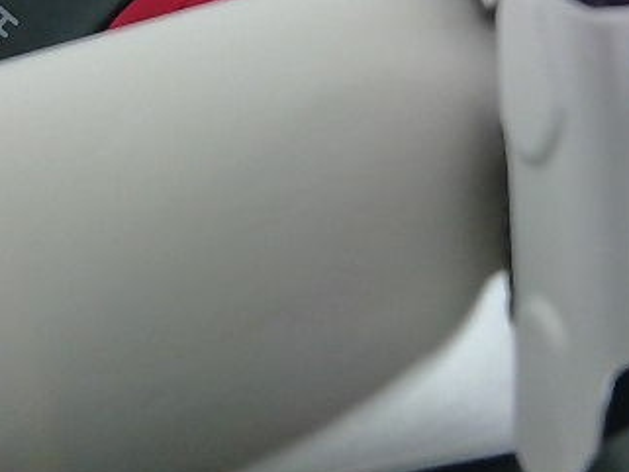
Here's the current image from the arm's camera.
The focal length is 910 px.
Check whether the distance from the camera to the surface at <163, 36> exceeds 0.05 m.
Yep
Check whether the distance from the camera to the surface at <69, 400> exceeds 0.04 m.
Yep
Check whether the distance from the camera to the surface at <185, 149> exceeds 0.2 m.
Nope
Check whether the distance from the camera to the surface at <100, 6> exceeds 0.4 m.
Yep
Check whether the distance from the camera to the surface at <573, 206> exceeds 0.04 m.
Yep
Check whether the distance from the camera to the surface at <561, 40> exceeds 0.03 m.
Yep
